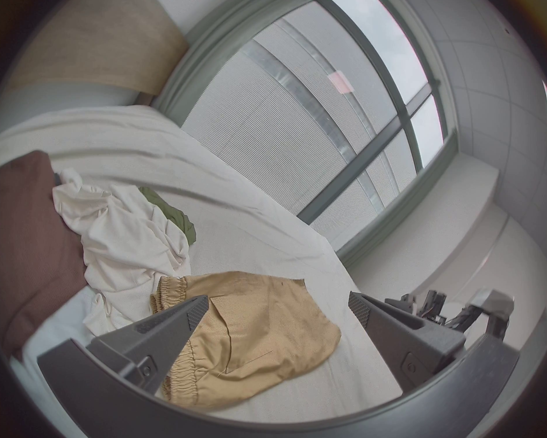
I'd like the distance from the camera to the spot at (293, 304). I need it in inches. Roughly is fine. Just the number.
15

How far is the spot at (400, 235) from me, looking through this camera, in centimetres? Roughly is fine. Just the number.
159

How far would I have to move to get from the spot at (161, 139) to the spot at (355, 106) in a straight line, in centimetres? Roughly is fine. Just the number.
147

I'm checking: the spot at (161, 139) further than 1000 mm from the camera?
no

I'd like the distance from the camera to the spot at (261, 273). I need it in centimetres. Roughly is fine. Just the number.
40

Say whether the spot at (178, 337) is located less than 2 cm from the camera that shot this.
no

